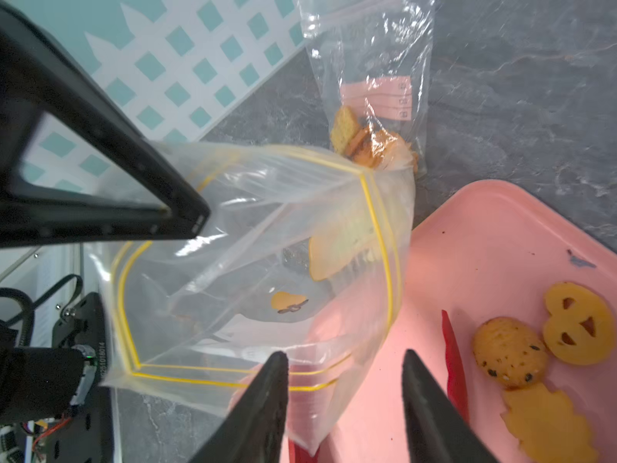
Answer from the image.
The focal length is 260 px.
### How far past the fingertips, in the pointing direction, is the resealable bag at pixel (x=377, y=68)? Report lengths in cm. Digits only.
21.0

### What advance is still needed to bring the fingertips level with the leaf-shaped biscuit at pixel (x=550, y=424)? Report lengths in cm. Digits only.
2.4

### Does the pumpkin-face biscuit at pixel (x=578, y=324) lie closer than 7.4cm to the tips of the claw? True or false?
False

